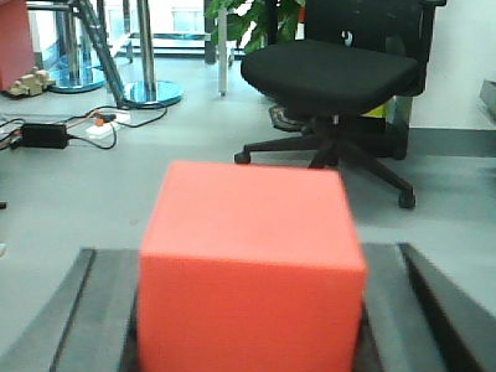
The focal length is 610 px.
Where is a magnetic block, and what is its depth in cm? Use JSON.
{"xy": [253, 270], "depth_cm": 8.7}
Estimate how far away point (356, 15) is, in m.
2.189
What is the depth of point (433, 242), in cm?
183.5
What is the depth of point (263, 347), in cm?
9.4
